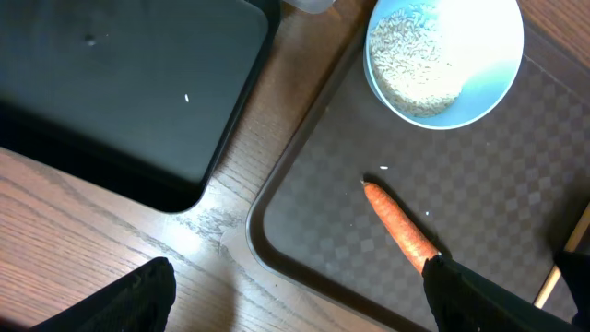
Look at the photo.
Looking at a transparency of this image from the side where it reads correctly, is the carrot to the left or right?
Right
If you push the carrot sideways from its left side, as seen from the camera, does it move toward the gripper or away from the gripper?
Away from the gripper
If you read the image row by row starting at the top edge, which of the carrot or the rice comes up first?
The rice
